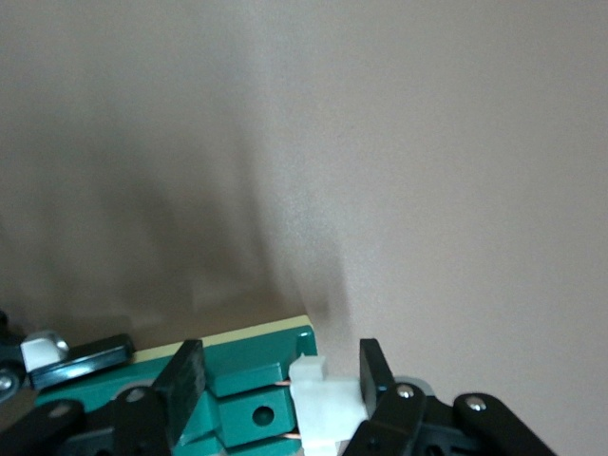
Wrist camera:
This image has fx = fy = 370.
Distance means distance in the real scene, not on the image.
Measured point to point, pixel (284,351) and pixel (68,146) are 0.137 m apart.
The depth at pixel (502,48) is 0.202 m.
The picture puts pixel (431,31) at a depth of 0.195 m.
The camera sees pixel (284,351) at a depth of 0.156 m.
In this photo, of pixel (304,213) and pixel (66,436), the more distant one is pixel (304,213).
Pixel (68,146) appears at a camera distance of 0.170 m.
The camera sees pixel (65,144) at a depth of 0.170 m.
